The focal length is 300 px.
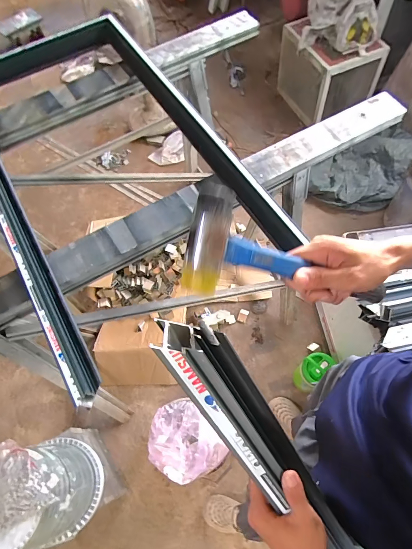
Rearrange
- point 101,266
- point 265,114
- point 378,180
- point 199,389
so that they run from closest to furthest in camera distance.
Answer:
1. point 199,389
2. point 101,266
3. point 378,180
4. point 265,114

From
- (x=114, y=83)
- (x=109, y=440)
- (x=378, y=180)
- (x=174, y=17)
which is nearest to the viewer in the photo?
(x=114, y=83)

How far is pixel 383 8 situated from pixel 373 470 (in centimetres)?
198.5

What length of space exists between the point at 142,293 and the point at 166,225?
748 mm

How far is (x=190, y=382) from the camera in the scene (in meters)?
0.246

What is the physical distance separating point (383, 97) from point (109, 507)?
1731 mm

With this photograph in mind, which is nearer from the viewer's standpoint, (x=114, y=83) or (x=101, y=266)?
(x=101, y=266)

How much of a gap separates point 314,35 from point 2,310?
184.4 centimetres

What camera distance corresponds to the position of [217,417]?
10.12 inches

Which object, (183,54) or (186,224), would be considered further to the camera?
(183,54)

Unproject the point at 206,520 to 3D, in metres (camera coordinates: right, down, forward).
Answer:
(0.000, 1.005, 1.091)

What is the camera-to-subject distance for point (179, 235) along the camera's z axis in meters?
0.842

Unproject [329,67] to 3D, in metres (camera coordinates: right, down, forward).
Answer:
(0.617, -0.991, 1.621)

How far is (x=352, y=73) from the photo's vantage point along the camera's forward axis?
1.658 metres

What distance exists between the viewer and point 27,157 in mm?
2008

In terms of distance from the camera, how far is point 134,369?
4.503ft

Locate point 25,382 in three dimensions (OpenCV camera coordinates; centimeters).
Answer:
(-84.5, 52.4, 141.6)

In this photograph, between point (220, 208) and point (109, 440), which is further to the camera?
point (109, 440)

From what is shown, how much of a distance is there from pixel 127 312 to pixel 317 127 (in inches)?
30.27

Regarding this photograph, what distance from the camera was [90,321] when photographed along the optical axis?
86.7 cm

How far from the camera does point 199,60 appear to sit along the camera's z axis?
1.138 metres

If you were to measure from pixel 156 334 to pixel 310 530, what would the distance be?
1226mm

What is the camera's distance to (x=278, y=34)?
7.054 feet
